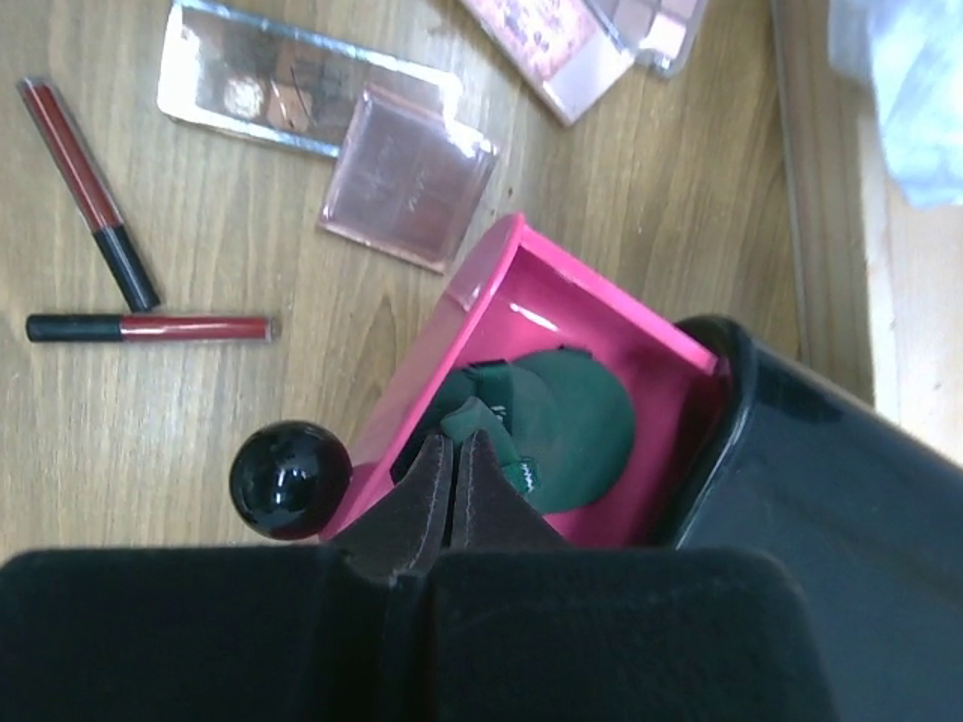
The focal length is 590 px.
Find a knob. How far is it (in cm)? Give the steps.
Location: (292, 467)
Opposite edges: (261, 532), (315, 425)
Size in pixels = √((315 − 261)² + (532 − 425)²) = 120 px
True size ≈ 2.9 cm
Depth = focal length × true size / size in pixels = 590 × 2.9 / 120 = 14.3 cm
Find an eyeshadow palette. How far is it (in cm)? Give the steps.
Location: (243, 74)
Opposite edges: (289, 145), (320, 35)
Size in pixels = √((320 − 289)² + (145 − 35)²) = 114 px
True size ≈ 5.1 cm
Depth = focal length × true size / size in pixels = 590 × 5.1 / 114 = 26.4 cm
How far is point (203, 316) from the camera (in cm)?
28.2
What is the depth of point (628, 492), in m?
0.189
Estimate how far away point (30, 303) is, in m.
0.266
